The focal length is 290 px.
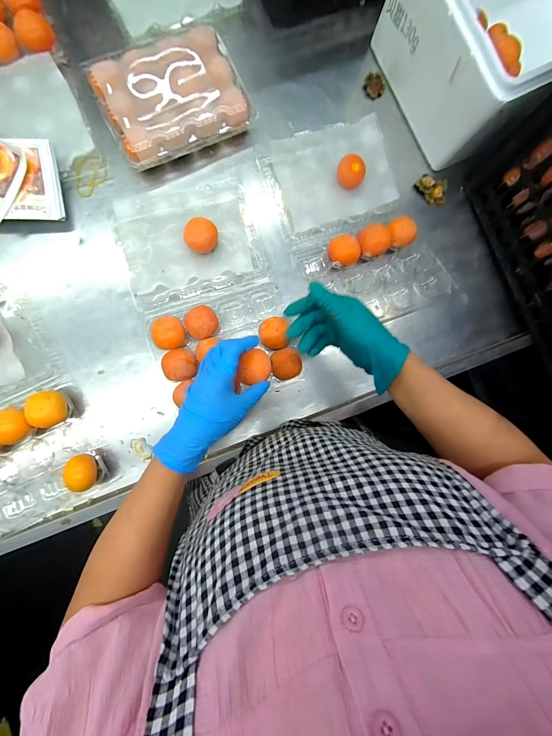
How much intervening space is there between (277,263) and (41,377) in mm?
413

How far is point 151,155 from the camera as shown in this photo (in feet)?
1.459

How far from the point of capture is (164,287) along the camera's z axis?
0.452 m

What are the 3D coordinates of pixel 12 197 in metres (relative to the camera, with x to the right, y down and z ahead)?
(-0.385, -0.249, 0.420)

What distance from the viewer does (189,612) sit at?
0.194 meters

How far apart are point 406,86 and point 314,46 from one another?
0.614ft

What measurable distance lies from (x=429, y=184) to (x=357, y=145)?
0.145m

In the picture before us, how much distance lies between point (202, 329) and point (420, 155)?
0.512 metres

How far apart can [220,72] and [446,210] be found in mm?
454

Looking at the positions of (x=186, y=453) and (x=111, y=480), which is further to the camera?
(x=111, y=480)

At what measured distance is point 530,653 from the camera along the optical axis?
0.142 metres

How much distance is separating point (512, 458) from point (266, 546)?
0.967ft

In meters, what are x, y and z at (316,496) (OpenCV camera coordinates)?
(0.032, 0.102, 0.226)

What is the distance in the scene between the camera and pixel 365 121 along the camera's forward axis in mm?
485

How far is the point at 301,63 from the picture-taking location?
1.695 ft

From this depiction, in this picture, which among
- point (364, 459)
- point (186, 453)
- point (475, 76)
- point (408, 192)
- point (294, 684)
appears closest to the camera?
point (294, 684)

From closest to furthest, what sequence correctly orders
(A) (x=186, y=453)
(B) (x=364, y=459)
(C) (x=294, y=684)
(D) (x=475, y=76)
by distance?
(C) (x=294, y=684) < (B) (x=364, y=459) < (A) (x=186, y=453) < (D) (x=475, y=76)

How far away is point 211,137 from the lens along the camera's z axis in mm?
460

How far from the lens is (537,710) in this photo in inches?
4.99

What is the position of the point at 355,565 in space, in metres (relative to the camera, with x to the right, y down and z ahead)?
(0.051, 0.128, 0.186)

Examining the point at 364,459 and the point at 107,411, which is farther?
the point at 107,411

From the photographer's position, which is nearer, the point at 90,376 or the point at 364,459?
the point at 364,459

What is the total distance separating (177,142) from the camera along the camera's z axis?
448mm
